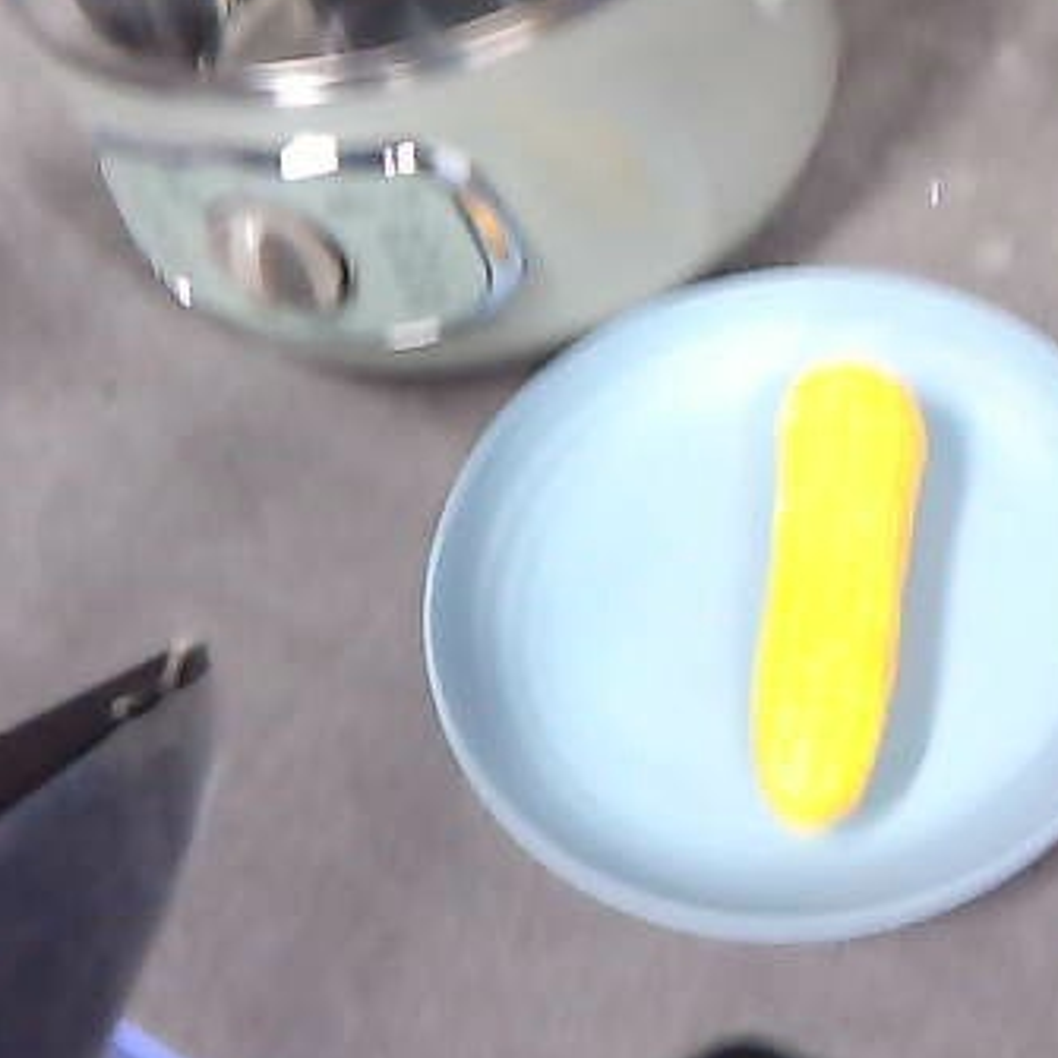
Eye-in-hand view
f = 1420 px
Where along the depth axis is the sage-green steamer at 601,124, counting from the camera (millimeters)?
380 millimeters.

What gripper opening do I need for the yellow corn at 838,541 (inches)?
Around 1.4 inches across.

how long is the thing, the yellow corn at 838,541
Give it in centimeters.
12.8 centimeters or so.

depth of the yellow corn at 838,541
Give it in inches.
14.4 inches, roughly.

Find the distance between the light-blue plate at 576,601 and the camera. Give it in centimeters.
I'd estimate 40.3 centimeters.

